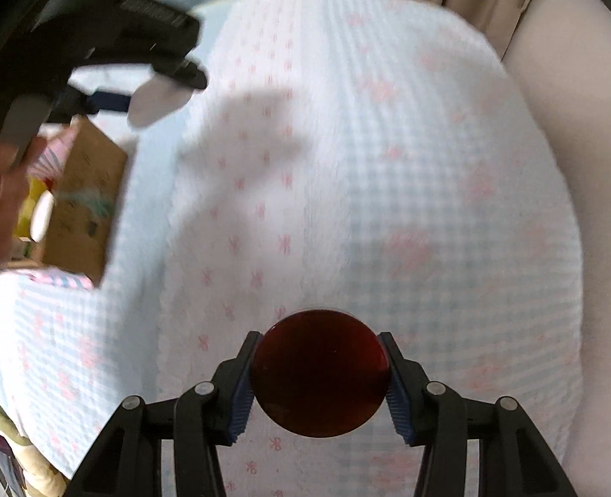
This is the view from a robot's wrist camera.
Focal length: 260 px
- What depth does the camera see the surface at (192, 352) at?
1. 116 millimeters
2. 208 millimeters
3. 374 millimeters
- 2
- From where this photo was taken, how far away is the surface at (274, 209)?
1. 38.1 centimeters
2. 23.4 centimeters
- 2
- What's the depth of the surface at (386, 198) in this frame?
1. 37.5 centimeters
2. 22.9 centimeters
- 2
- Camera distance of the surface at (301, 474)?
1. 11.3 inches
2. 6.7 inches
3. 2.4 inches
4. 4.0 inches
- 2
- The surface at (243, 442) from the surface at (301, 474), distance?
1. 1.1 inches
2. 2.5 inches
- 2
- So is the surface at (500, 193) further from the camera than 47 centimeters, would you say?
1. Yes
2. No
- 2
